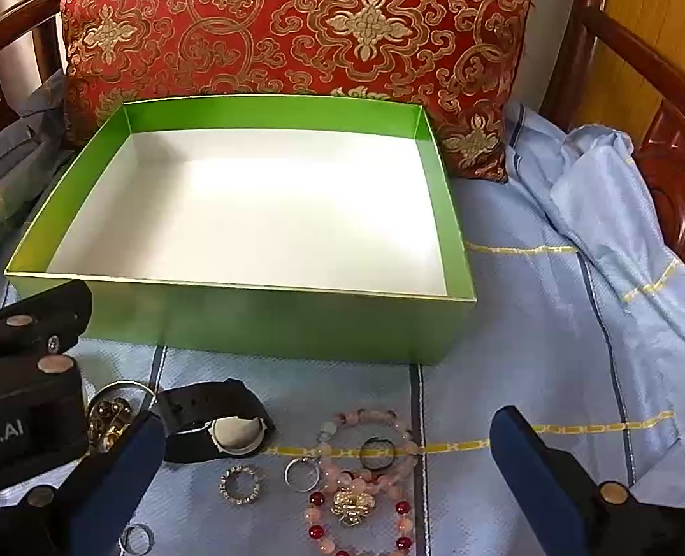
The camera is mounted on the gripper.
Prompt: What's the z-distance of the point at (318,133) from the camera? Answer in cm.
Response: 33.3 centimetres.

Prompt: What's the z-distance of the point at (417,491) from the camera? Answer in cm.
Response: 19.2 centimetres.

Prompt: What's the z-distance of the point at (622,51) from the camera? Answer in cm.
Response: 27.2 centimetres.

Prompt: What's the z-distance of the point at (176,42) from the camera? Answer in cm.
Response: 26.3 centimetres.

